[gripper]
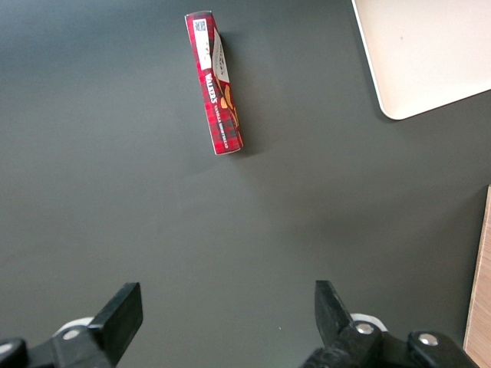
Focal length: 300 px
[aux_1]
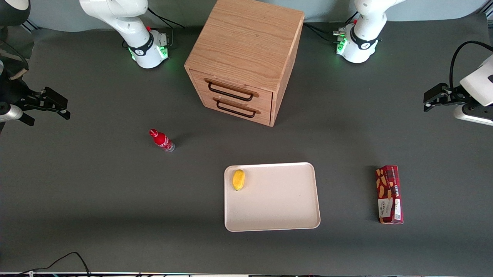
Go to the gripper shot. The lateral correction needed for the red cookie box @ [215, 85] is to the left.
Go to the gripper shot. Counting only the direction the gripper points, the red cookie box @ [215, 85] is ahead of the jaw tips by 0.320 metres.
